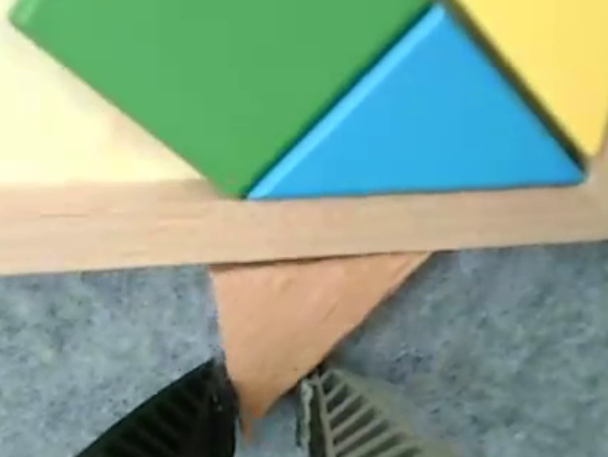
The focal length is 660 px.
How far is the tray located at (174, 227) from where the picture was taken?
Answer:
Roughly 3.8 in.
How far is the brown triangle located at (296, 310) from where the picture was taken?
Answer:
Roughly 4.2 in.
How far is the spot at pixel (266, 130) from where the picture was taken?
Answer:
Roughly 3.6 in.
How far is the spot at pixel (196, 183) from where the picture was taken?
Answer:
Roughly 3.9 in.
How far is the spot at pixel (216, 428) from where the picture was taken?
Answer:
Roughly 4.4 in.
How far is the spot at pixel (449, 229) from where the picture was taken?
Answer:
Roughly 4.0 in.
